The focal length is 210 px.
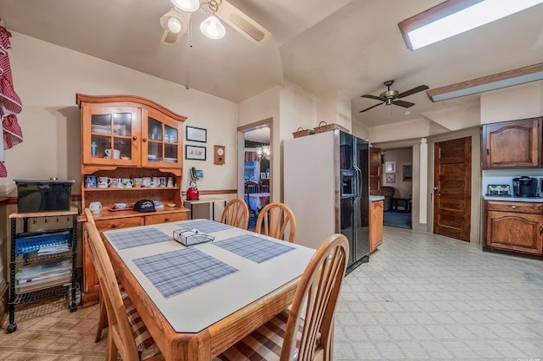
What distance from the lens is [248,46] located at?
7.00 feet

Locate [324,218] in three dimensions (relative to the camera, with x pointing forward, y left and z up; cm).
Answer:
(246, -62, -45)

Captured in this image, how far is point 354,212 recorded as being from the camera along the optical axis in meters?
2.60

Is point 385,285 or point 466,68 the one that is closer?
point 385,285

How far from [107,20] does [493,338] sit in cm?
394

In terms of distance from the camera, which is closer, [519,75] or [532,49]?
[532,49]

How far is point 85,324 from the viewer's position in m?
1.61

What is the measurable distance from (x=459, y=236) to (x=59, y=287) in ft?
19.2

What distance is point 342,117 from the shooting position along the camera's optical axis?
3400 mm

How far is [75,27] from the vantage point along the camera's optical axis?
1841 millimetres

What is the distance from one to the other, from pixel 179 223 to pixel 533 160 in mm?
4732

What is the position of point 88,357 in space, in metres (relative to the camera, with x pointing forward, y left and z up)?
(1.33, 1.18, -1.13)

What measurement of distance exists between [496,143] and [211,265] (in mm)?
4516

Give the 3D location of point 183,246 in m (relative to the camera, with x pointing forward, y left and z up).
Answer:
(1.20, 0.51, -0.38)

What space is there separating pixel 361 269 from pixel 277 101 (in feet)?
8.22

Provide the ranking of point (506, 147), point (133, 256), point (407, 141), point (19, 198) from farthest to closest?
point (407, 141) > point (506, 147) > point (19, 198) > point (133, 256)

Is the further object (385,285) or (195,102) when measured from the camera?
(195,102)

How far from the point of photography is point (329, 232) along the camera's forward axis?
2.42 metres

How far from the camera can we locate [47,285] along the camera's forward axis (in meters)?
1.70

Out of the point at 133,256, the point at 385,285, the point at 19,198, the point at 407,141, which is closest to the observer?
the point at 133,256

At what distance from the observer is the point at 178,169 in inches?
102

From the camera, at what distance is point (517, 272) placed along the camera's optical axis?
257 centimetres

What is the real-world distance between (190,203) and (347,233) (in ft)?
6.78
